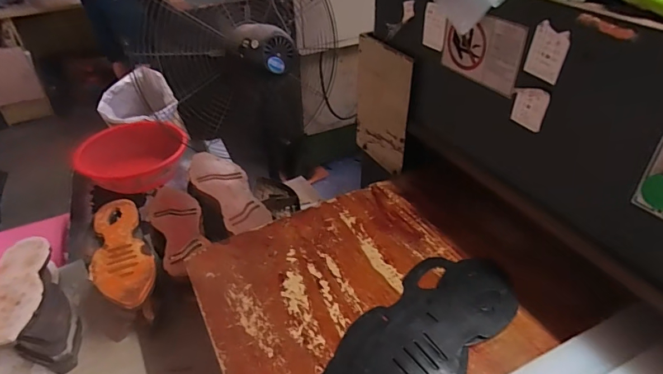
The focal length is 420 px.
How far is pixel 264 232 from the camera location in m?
0.72

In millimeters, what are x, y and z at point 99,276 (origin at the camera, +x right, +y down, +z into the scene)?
(-403, 155, 732)

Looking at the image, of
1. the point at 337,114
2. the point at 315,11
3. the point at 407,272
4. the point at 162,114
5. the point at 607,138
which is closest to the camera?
the point at 607,138

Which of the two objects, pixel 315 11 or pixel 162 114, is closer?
pixel 315 11

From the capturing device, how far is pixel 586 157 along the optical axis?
1.828 ft

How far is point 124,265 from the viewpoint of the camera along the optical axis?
29.55 inches

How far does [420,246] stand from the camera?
0.70 meters

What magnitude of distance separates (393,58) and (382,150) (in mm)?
210

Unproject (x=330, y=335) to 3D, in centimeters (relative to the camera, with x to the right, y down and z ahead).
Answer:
(-0.1, 20.4, 57.6)

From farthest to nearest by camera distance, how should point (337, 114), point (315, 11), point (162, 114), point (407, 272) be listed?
point (337, 114)
point (162, 114)
point (315, 11)
point (407, 272)

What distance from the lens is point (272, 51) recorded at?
1.08 meters

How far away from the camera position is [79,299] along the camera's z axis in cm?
86.9

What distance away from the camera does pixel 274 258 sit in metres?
0.68

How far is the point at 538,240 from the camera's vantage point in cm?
65.0

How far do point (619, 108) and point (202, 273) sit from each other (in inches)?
24.25

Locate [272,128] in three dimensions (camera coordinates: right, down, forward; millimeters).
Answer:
(-180, -178, 1280)

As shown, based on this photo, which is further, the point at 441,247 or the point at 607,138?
the point at 441,247

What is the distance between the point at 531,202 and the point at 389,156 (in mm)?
324

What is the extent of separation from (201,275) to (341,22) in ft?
4.86

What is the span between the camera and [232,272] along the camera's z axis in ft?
2.16

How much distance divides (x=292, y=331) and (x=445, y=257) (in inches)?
10.68

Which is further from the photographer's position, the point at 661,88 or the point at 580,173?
the point at 580,173

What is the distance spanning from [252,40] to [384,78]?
431 mm
